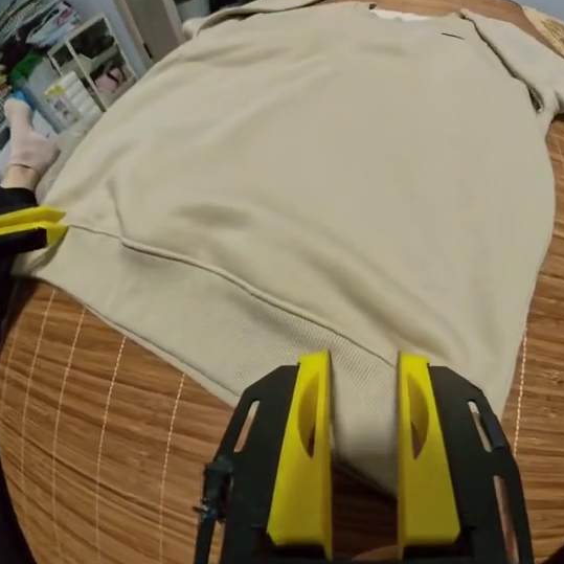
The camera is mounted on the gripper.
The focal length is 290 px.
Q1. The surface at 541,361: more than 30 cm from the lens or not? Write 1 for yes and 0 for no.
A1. 0

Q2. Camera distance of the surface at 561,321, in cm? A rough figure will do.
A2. 14 cm from the camera.

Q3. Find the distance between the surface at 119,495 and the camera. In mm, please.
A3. Estimated at 172 mm.

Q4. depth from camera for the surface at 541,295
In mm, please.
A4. I'd say 156 mm.

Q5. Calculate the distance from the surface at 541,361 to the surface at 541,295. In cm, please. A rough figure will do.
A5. roughly 5 cm

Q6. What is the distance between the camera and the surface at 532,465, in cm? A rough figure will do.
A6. The surface at 532,465 sits about 11 cm away.

